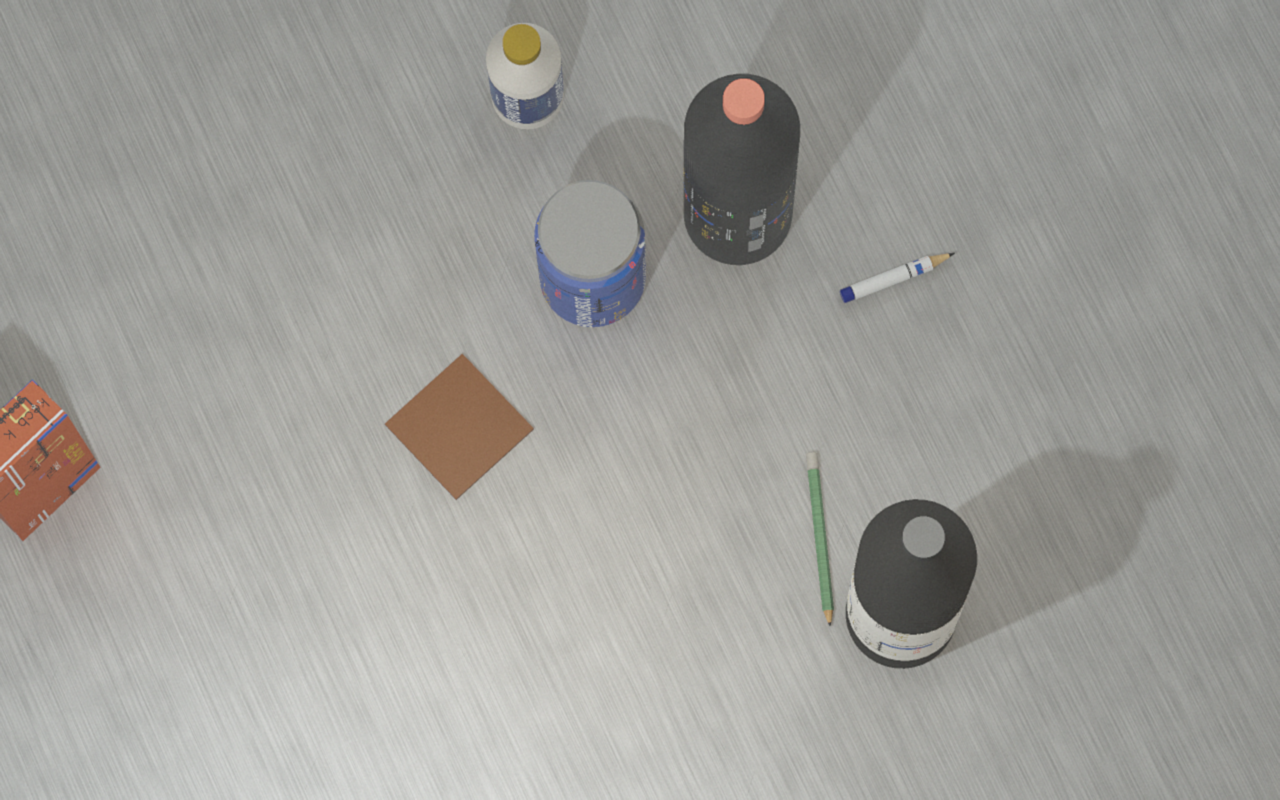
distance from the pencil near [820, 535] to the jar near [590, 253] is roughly 0.30 m
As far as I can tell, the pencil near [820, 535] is 3.31 m from the camera.
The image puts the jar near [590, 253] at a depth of 3.22 m.
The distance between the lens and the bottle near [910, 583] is 3.04 m.
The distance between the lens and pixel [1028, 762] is 3.28 m.
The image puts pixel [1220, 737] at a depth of 3.28 m.
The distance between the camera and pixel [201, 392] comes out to 3.35 m.
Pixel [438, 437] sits 3.34 m from the camera.
